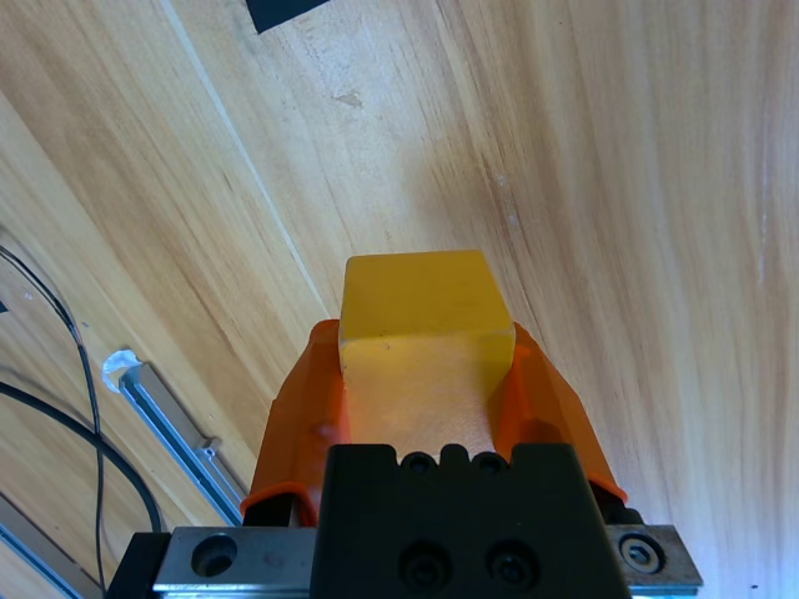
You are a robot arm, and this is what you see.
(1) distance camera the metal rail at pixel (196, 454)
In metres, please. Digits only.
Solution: 0.297
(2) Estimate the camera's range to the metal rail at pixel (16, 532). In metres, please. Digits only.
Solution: 0.369
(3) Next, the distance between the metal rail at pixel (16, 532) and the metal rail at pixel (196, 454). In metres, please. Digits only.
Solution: 0.200
